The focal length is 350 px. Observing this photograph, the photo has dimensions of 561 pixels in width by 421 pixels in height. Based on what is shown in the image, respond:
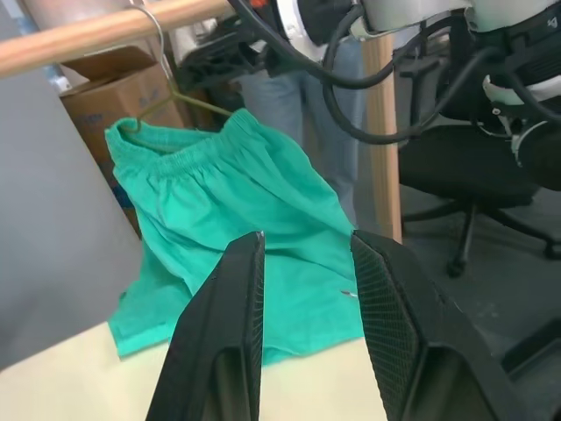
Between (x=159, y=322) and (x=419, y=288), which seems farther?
(x=159, y=322)

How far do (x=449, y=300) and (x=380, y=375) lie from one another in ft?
0.085

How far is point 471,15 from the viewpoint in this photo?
9.26 inches

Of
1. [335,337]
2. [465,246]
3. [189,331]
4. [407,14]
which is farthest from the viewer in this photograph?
[465,246]

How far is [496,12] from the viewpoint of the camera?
0.744 feet

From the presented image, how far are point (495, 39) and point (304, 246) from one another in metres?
0.255

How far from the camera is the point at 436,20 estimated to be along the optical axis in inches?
9.08

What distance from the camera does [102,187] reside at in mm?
841

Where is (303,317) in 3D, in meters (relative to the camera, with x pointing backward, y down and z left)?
(-0.359, 0.110, -0.023)

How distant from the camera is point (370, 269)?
83 millimetres

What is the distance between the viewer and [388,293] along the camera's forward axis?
0.071 m

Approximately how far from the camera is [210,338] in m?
0.061

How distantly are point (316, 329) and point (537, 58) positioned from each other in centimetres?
29.0

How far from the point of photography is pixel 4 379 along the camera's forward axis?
1.298 feet

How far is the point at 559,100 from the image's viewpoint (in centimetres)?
26.1

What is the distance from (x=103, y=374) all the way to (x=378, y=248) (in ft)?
1.304

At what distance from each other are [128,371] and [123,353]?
2.2 centimetres

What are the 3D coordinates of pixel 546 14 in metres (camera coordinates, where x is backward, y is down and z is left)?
(-0.223, -0.131, -0.174)

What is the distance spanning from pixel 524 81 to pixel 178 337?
0.303 m

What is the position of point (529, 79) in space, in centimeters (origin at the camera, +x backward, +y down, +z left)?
(-25.2, -10.0, -18.4)

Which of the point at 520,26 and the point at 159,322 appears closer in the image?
the point at 520,26

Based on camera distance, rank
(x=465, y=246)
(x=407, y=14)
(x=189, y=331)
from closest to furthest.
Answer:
1. (x=189, y=331)
2. (x=407, y=14)
3. (x=465, y=246)

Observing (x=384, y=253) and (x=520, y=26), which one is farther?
(x=520, y=26)
